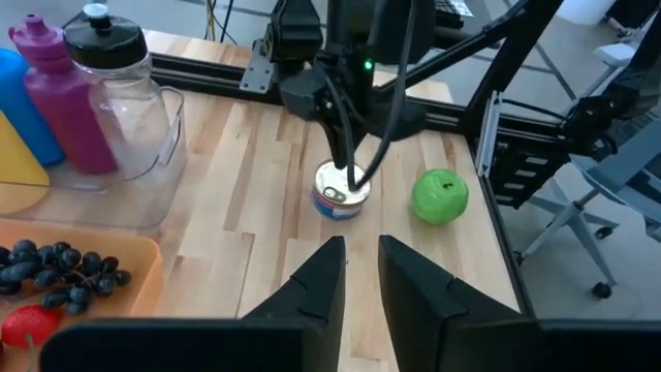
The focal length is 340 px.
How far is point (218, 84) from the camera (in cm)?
60.9
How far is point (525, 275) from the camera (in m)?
1.516
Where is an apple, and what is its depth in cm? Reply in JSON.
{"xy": [440, 196], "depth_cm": 46.3}
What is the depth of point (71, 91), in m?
0.365
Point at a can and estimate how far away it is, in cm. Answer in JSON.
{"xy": [339, 193], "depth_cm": 46.4}
